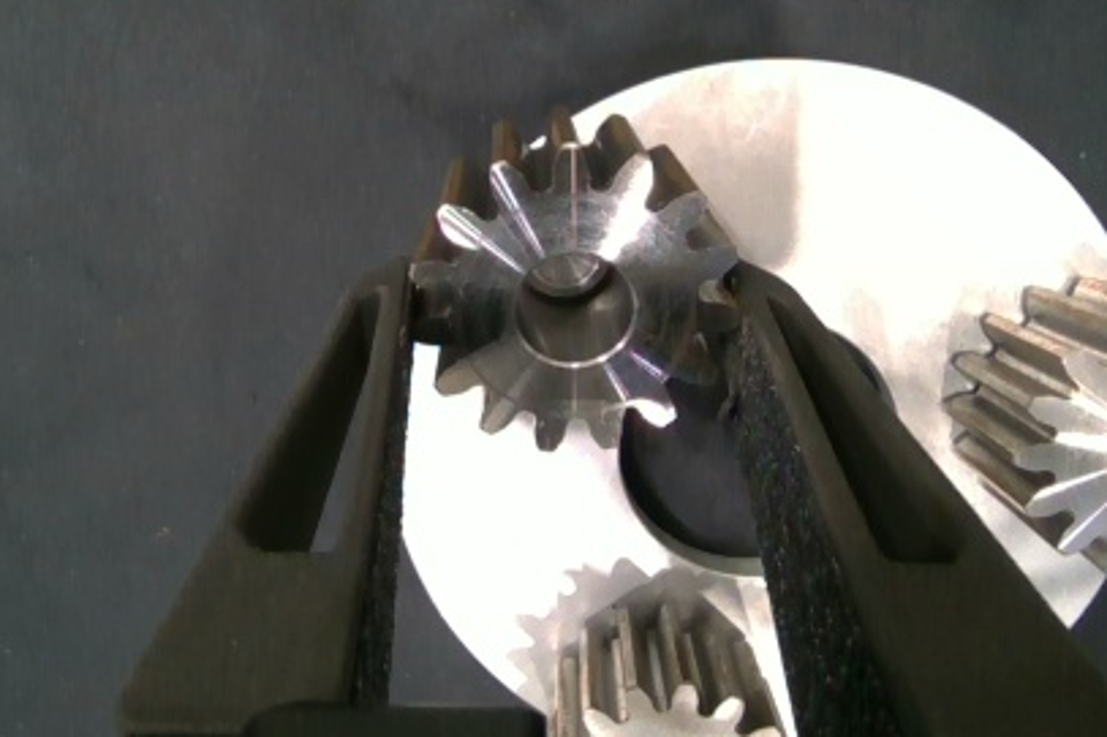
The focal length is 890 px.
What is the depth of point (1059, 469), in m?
0.125
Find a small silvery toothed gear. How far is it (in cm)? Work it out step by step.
Pixel: (665, 713)
Endpoints: (556, 690), (768, 690)
Size in the image = 768 - 556 = 212 px
Physical size ~ 3.8 cm
Distance from the camera = focal length * physical size / size in the image = 890 * 3.8 / 212 = 16.0 cm
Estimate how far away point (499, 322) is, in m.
0.116
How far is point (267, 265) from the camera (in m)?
0.163
